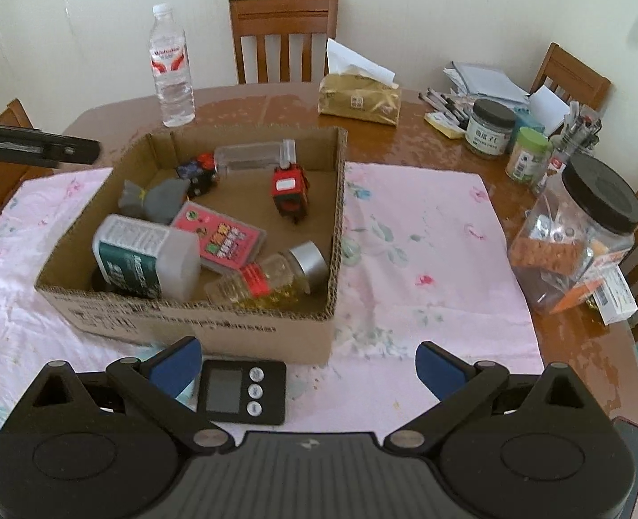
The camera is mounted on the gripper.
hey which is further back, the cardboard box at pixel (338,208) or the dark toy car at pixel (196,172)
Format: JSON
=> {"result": "dark toy car"}
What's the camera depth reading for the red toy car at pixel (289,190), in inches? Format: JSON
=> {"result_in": 11.7}
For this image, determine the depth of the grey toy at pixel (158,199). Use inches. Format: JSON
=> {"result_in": 12.0}
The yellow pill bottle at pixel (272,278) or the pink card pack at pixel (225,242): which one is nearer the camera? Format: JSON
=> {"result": "yellow pill bottle"}
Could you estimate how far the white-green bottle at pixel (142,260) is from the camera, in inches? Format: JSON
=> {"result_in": 8.8}
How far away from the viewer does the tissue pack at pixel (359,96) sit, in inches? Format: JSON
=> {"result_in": 18.9}
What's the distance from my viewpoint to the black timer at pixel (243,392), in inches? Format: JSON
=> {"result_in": 9.2}
